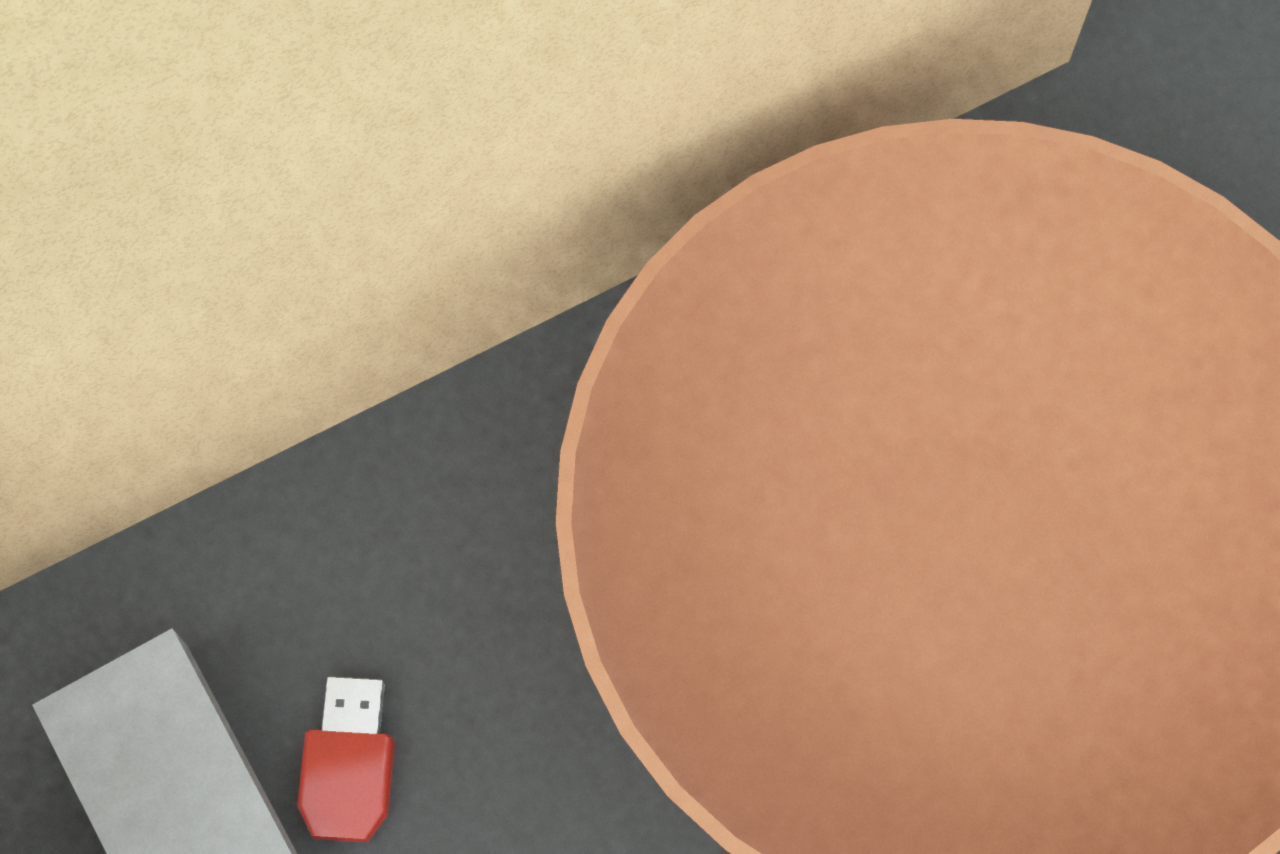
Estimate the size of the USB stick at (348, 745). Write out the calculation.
True size ≈ 3.4 cm
Edge pixels: (339, 840), (355, 678)
Size in pixels = √((355 − 339)² + (840 − 678)²) = 163 px
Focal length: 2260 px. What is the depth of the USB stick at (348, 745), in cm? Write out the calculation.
Depth = focal length × true size ÷ size in pixels = 2260 × 3.4 ÷ 163 = 47.1 cm
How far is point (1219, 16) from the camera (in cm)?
54.2
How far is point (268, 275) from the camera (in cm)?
42.5
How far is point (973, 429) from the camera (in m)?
0.504
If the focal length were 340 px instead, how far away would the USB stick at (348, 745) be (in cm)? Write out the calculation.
Depth = focal length × true size ÷ size in pixels = 340 × 3.4 ÷ 163 = 7.1 cm
